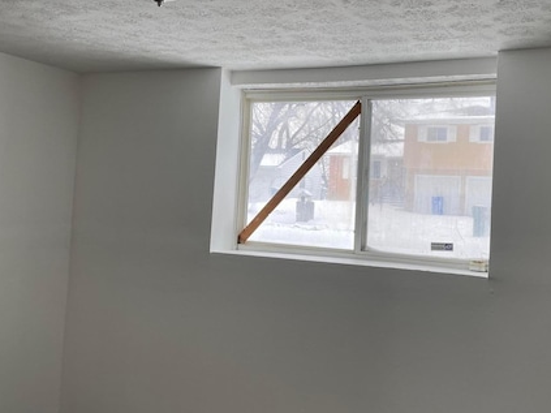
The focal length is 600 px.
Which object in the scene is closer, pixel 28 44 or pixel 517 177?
pixel 517 177

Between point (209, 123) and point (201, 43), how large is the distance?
64cm

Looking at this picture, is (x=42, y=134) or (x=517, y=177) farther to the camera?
(x=42, y=134)

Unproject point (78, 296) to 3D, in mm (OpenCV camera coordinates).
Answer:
(-1227, 561, 3887)

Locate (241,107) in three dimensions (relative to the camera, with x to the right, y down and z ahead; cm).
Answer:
(-20, -60, 364)

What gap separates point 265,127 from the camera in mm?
3626

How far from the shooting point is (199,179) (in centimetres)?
349

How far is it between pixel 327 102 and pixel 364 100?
23cm

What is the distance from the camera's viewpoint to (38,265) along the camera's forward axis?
3.76 meters

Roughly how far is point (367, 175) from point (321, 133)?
393 millimetres

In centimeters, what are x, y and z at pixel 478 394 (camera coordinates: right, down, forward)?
(94, 86, 271)

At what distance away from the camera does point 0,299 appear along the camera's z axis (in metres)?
3.56

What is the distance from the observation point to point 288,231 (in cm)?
352

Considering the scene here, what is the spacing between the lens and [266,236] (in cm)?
358

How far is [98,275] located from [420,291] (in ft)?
6.66

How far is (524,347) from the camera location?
8.54 feet

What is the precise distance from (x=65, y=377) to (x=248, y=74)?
2219mm

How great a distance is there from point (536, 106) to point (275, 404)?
2.01m

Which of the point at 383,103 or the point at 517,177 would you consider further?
the point at 383,103

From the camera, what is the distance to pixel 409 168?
3.13 metres

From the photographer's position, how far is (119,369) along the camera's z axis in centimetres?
371
